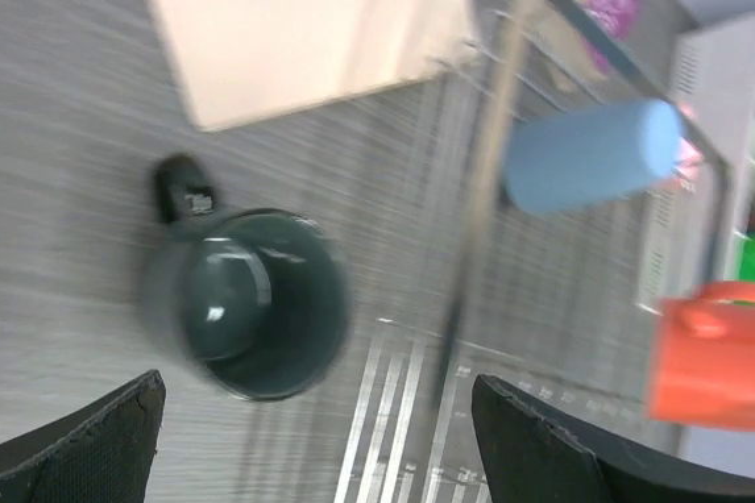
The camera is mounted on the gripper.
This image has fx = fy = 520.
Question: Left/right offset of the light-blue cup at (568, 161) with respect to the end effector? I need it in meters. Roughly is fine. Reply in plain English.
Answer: The TCP must translate sideways to align with the light-blue cup at (568, 161), by 0.17 meters to the right.

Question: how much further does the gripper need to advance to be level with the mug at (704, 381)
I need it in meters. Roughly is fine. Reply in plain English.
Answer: Along where the gripper points, the separation between its tips and the mug at (704, 381) is 0.08 meters.

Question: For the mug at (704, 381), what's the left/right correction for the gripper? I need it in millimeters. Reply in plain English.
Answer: The side offset from the fingertips to the mug at (704, 381) works out to 217 millimeters to the right.

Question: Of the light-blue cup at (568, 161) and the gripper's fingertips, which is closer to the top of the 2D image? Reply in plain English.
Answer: The light-blue cup at (568, 161) is closer to the top edge than the gripper's fingertips.

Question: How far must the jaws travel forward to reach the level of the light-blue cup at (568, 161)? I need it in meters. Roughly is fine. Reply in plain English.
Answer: Looking down the gripper's axis, the fingertips are behind the light-blue cup at (568, 161) by 0.24 meters.

